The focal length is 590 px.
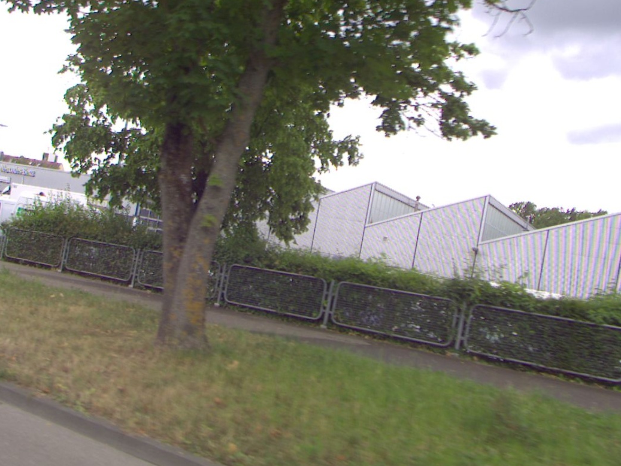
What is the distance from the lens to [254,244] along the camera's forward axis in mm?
13319

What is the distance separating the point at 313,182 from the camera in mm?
14273

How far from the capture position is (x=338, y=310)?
1170 cm

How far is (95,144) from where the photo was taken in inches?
547

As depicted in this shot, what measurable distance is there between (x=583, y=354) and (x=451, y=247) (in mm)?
35892

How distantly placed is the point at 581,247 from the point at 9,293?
129ft

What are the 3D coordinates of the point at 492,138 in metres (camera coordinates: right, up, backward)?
(2.54, 1.28, -8.52)

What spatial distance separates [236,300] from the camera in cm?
1230

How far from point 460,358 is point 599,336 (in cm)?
208

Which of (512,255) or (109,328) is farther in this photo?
(512,255)

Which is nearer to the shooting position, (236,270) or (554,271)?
(236,270)

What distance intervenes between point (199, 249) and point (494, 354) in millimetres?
6199

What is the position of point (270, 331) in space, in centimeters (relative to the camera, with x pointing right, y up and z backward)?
(-60, -139, -863)

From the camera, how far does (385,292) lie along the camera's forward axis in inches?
430

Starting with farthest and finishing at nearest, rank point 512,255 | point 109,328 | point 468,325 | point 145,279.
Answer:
point 512,255
point 145,279
point 468,325
point 109,328

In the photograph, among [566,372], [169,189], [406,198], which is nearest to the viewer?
[169,189]

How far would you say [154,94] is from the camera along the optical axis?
251 inches

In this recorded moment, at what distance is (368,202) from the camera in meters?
48.3

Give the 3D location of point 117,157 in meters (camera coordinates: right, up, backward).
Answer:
(-4.45, 1.68, -13.37)

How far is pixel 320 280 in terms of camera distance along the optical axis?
1148cm

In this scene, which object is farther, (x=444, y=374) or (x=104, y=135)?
(x=104, y=135)

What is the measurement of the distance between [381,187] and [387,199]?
1.99 m

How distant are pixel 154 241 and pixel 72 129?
3172mm
